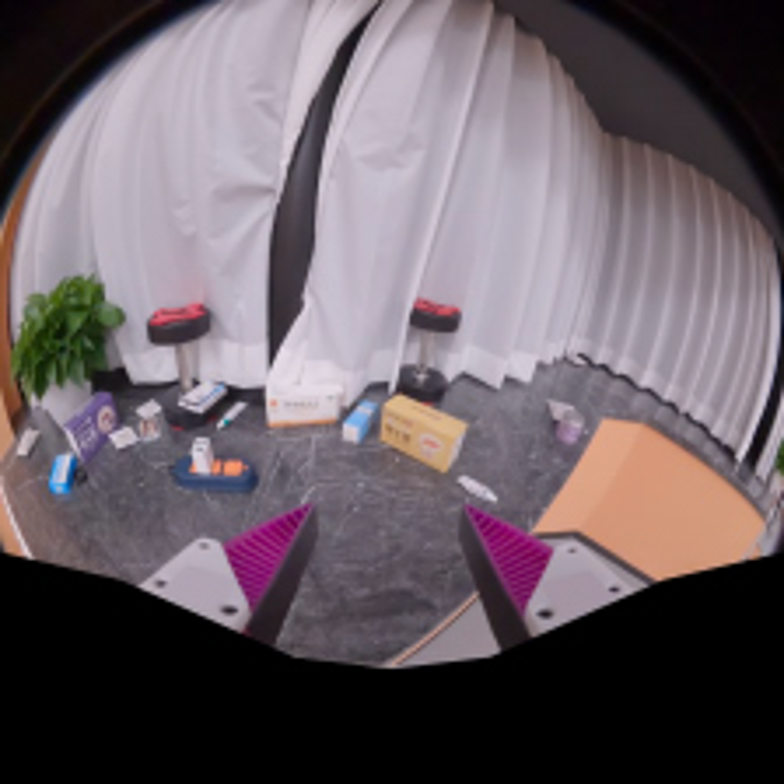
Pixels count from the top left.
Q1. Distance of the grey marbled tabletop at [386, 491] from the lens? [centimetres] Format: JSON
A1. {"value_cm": 56.6}

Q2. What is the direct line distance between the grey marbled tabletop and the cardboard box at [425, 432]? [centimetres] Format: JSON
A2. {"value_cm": 14.5}

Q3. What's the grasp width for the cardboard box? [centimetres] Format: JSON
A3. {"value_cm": 10.6}

